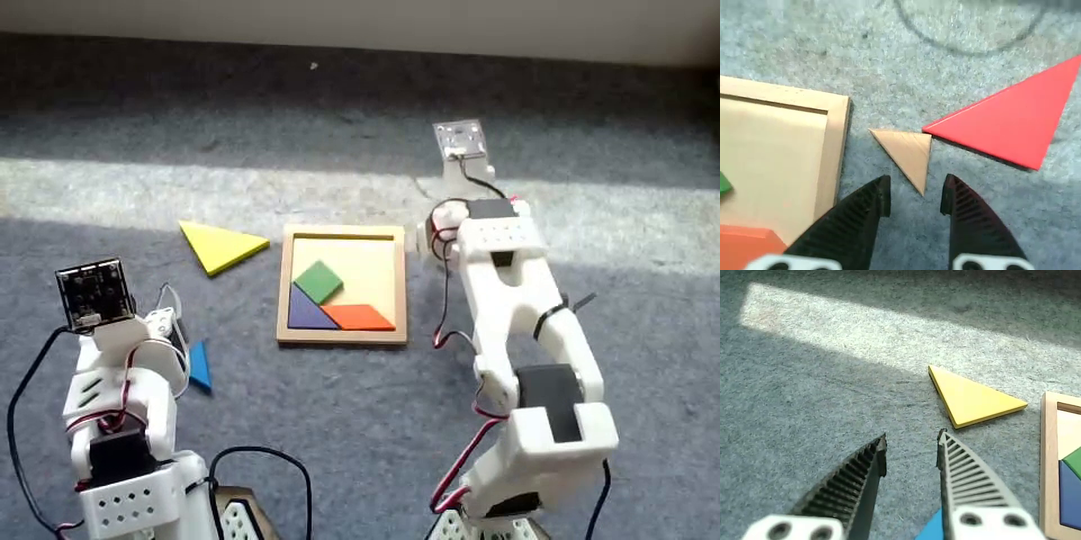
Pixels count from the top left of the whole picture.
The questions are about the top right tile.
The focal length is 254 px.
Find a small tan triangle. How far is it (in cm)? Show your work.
Position in the image: (910, 149)
Opposite edges: (895, 163), (930, 134)
Span in the image = √((930 - 895)² + (163 - 134)²) = 45 px
Physical span ≈ 2.5 cm
Distance = focal length · physical span / span in the image = 254 · 2.5 / 45 = 14.1 cm
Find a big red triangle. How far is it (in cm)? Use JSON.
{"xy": [1013, 123], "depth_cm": 13.8}
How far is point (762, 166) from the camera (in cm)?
14.5
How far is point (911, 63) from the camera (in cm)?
14.5
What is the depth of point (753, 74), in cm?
14.5
